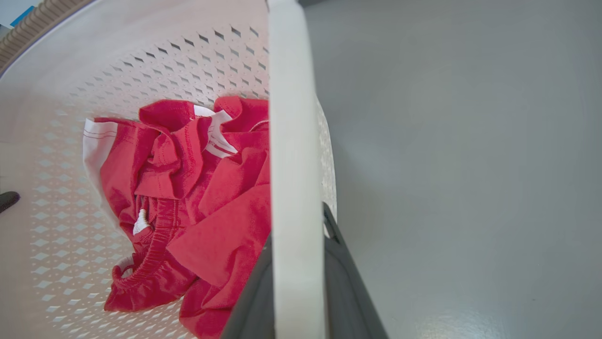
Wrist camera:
I'd like to know how much farther pixel [120, 324] is than pixel [201, 270] from where the camera is.
a) 6 cm
b) 4 cm
b
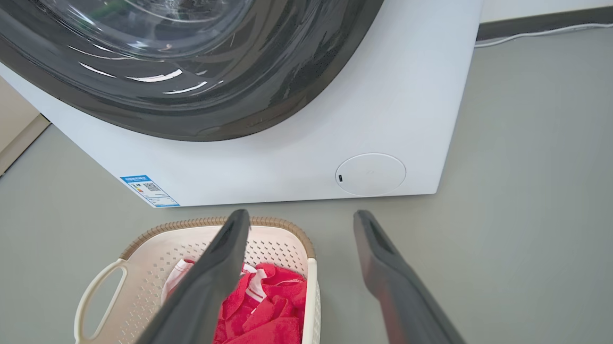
I'd like to know how much farther pixel [93, 193] is than pixel [470, 0] from where the camera is.
a) 50 cm
b) 34 cm
c) 23 cm
d) 73 cm
a
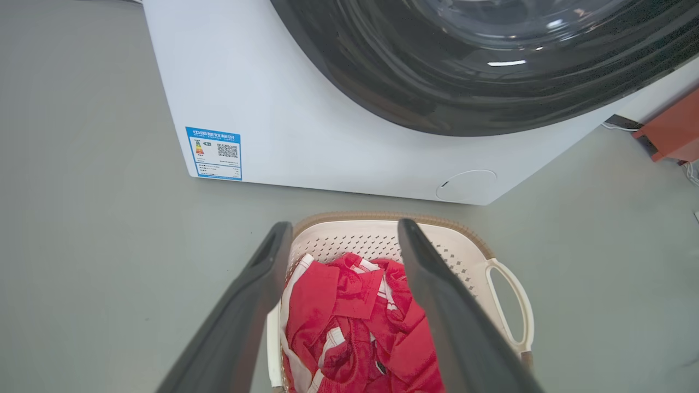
I'd like to know how much farther pixel [603, 152] is than pixel [578, 108] from where the camera is.
a) 33 cm
b) 63 cm
c) 122 cm
b
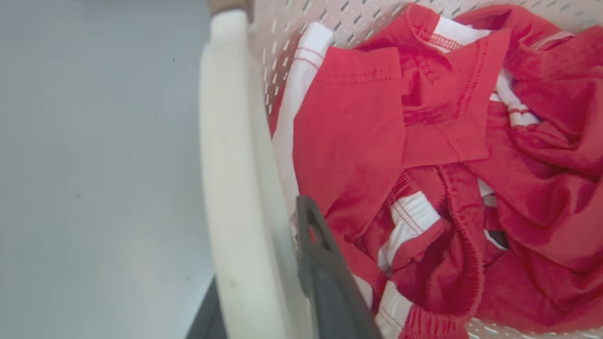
I'd like to know how much farther pixel [163, 65] is than the handle bar at [237, 195] from where the camera is.
a) 11 cm
b) 16 cm
c) 22 cm
b
